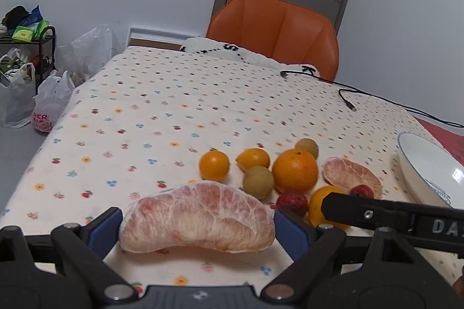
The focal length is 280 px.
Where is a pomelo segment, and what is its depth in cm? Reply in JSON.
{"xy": [199, 225], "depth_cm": 13.7}
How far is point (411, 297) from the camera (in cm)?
4.5
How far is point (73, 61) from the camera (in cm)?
140.6
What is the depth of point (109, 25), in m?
1.542
